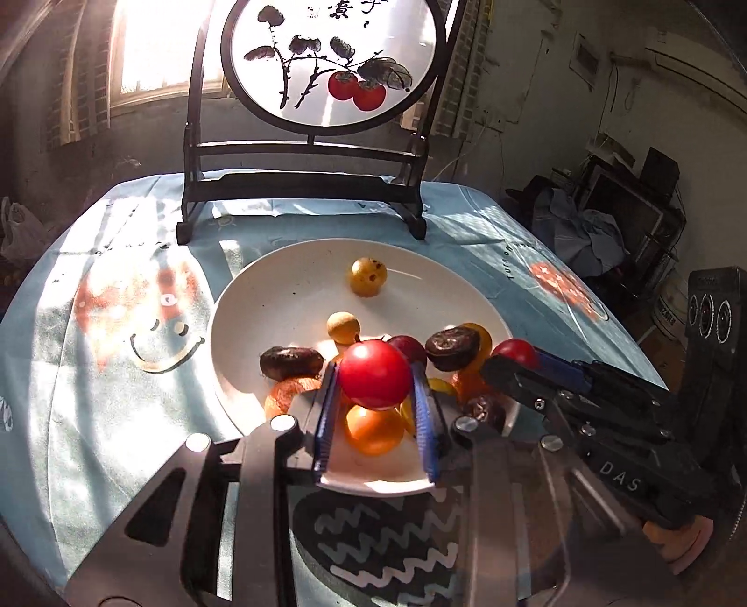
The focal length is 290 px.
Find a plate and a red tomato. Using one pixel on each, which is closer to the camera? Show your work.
Plate: pixel (281, 300), depth ~ 25.8 cm
Red tomato: pixel (374, 371), depth ~ 10.8 cm
Depths: 10.8 < 25.8
Closer to the camera: red tomato
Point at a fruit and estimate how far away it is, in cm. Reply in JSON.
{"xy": [374, 433], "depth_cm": 15.1}
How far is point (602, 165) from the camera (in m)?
1.04
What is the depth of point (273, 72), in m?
0.28
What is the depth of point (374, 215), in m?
0.45
